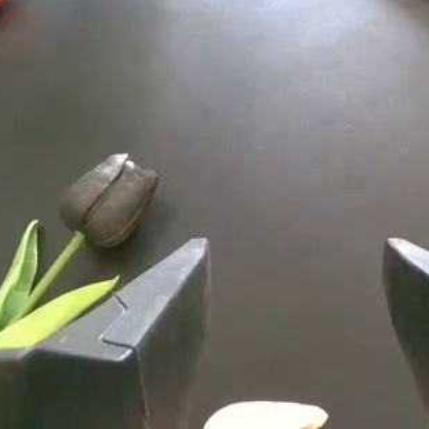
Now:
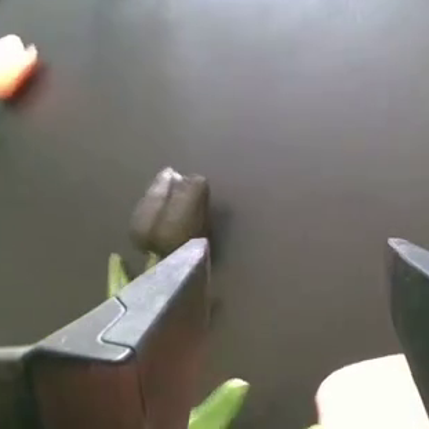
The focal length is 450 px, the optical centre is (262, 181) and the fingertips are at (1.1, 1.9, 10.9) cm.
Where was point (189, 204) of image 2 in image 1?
[136, 195]
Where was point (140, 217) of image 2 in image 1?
[78, 193]
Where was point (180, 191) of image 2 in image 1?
[128, 179]
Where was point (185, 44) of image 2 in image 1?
[175, 37]
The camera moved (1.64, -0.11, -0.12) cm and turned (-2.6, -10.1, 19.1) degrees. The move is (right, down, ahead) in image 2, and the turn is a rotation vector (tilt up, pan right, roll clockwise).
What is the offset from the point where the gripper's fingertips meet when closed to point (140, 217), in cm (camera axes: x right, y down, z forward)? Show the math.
Match in image 1: (78, 193)
Lens distortion: small
Without the rotation = (78, 193) rotated by (2.6, 10.1, -19.1) degrees = (174, 216)
Parallax in x = 174 − 140 = 34 px
Pixels from centre = 174 − 262 = -88 px
Depth = (focal length × move right − pixels from centre × move ahead) / parallax = (450 × 1.64 − (-88) × (-0.12)) / 34 = (738 − 10.56) / 34 = 727.44 / 34 = 21.4 cm
Right of the camera = (x − centre x) × depth / focal length = (140 − 262) × 21.4 / 450 = -5.8 cm
Down from the camera = (y − centre y) × depth / focal length = (217 − 181) × 21.4 / 450 = 1.7 cm
Offset = (right, down, depth) − fingertips = (-5.8, 1.7, 21.4) − (1.1, 1.9, 10.9) = (-6.9, -0.2, 10.5) cm
Would the fingertips close on that exact spot? no
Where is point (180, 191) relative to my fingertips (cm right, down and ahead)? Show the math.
Match in image 1: (128, 179)
Lens distortion: small
Without the rotation = (128, 179) rotated by (2.6, 10.1, -19.1) degrees = (213, 189)
Parallax in x = 213 − 180 = 33 px
Pixels from centre = 213 − 262 = -49 px
Depth = (focal length × move right − pixels from centre × move ahead) / parallax = (450 × 1.64 − (-49) × (-0.12)) / 33 = (738 − 5.88) / 33 = 732.12 / 33 = 22.2 cm
Right of the camera = (x − centre x) × depth / focal length = (180 − 262) × 22.2 / 450 = -4.0 cm
Down from the camera = (y − centre y) × depth / focal length = (191 − 181) × 22.2 / 450 = 0.5 cm
Offset = (right, down, depth) − fingertips = (-4.0, 0.5, 22.2) − (1.1, 1.9, 10.9) = (-5.1, -1.4, 11.3) cm
Would the fingertips close on that exact spot? no
